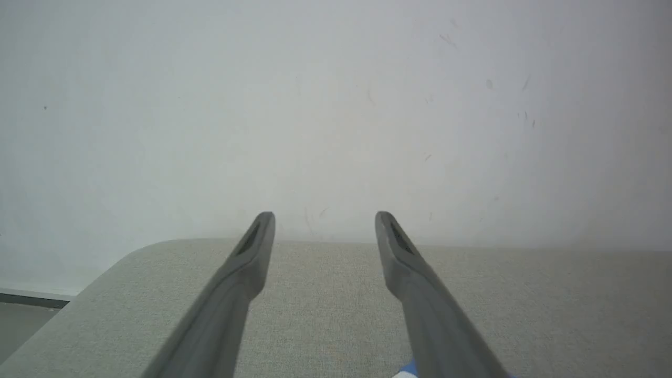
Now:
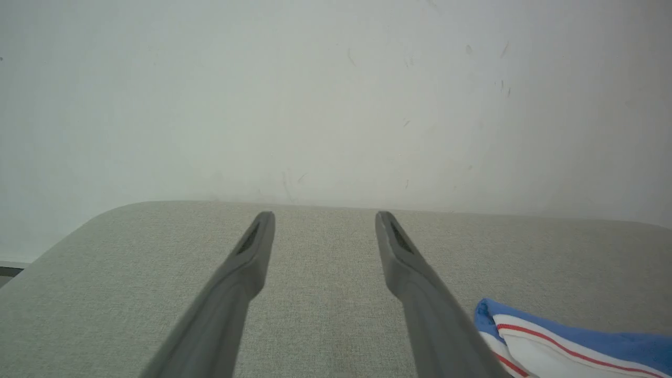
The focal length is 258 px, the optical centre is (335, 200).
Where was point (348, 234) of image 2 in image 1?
[373, 277]
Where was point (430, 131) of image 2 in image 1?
[452, 165]
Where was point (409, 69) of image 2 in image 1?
[429, 106]
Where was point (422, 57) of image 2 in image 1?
[442, 94]
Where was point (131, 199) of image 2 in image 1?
[158, 234]
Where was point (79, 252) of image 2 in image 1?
[110, 295]
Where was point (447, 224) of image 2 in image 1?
[475, 264]
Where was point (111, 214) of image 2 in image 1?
[140, 254]
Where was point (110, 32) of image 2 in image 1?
[144, 81]
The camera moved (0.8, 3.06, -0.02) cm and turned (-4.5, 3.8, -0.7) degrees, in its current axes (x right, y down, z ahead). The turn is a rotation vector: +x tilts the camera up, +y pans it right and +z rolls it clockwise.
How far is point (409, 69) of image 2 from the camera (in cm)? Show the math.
Same point in image 1: (429, 106)
Lens distortion: small
With the camera's turn undone = (429, 106) rotated by (4.5, -3.8, 0.7) degrees = (414, 86)
Shift in y = 86 - 69 = 17 px
Pixels from centre = 86 - 200 = -114 px
Depth = (focal length * move down - pixels from centre * move ahead) / shift = (258 * 3.06 - (-114) * (-0.02)) / 17 = (789.48 - 2.28) / 17 = 787.2 / 17 = 46.3 cm
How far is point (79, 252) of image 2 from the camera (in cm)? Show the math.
Same point in image 1: (110, 295)
Lens distortion: too large to triangulate
Depth by eye ~ 31.5 cm
